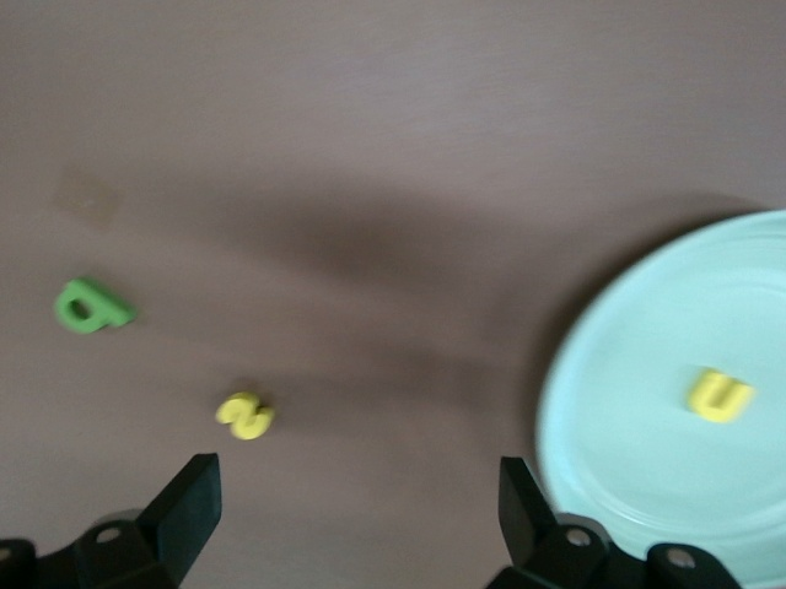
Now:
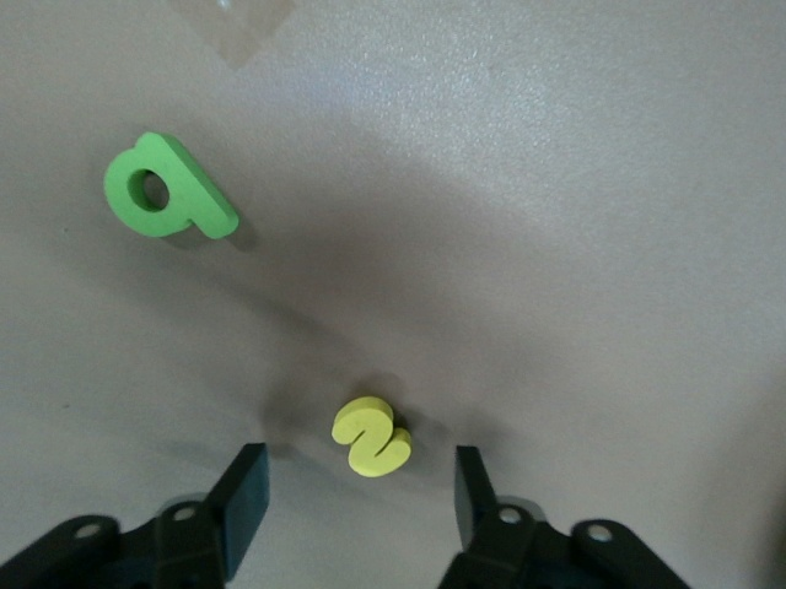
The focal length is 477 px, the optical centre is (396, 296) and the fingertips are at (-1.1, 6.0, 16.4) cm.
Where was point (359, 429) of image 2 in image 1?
[234, 412]
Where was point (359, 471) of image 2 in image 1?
[241, 437]
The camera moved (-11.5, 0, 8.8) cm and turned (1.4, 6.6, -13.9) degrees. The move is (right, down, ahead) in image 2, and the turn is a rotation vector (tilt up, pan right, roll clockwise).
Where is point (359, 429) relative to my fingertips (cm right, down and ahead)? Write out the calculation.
Match in image 1: (234, 412)
Lens distortion: small
Without the rotation = (234, 412) rotated by (-1.4, -6.6, 13.9) degrees = (143, 379)
Shift in x = 143 − 359 = -216 px
Pixels from centre = 143 − 396 = -253 px
Depth = (focal length × move right − pixels from centre × move ahead) / shift = (477 × (-11.5) − (-253) × 8.8) / (-216) = (-5485.5 − (-2226.4)) / (-216) = -3259.1 / (-216) = 15.1 cm
Right of the camera = (x − centre x) × depth / focal length = (359 − 396) × 15.1 / 477 = -1.2 cm
Down from the camera = (y − centre y) × depth / focal length = (429 − 296) × 15.1 / 477 = 4.2 cm
From the fingertips = (right, down, depth) − fingertips = (-1.2, 4.2, 15.1) − (-1.1, 6.0, 16.4) = (-0.1, -1.8, -1.3) cm
Between the fingers? no
